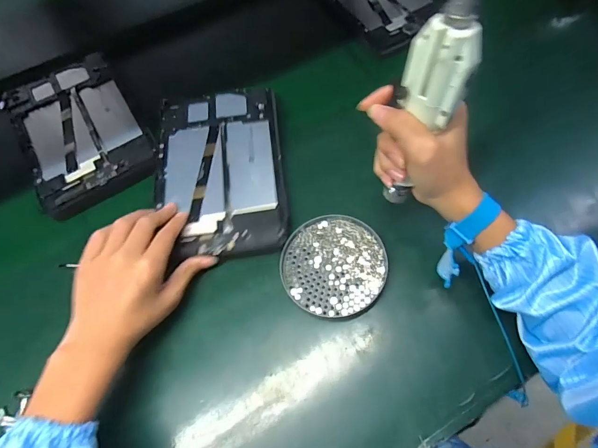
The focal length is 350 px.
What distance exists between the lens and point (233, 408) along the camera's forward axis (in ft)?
1.170

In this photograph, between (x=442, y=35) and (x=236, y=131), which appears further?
(x=236, y=131)

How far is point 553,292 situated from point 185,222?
1.216ft

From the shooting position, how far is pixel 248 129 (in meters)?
0.468

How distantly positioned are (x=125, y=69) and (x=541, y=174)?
723 mm

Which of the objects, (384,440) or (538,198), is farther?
(538,198)

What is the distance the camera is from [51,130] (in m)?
0.526

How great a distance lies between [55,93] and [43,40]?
1.250 feet

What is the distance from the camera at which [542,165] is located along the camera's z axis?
59.1cm

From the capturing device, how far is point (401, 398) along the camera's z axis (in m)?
0.331

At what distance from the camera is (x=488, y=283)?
0.323 m

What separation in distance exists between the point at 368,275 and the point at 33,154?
470 millimetres

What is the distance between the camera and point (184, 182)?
44.6 cm

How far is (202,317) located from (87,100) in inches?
14.80

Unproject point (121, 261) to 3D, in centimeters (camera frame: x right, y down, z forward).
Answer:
(-16.7, 3.6, 35.6)

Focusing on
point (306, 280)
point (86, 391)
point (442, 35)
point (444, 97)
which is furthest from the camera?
point (306, 280)

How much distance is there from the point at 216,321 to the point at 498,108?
2.141ft

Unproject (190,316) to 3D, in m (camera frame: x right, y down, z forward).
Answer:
(-0.114, 0.099, 0.392)

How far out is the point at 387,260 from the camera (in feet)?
1.225

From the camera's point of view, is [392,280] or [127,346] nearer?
[127,346]

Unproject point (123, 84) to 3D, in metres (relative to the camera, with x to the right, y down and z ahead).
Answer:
(-0.257, -0.208, 0.555)

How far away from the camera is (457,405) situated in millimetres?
321

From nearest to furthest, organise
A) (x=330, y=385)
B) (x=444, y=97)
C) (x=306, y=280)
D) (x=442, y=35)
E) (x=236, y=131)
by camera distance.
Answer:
1. (x=442, y=35)
2. (x=444, y=97)
3. (x=330, y=385)
4. (x=306, y=280)
5. (x=236, y=131)
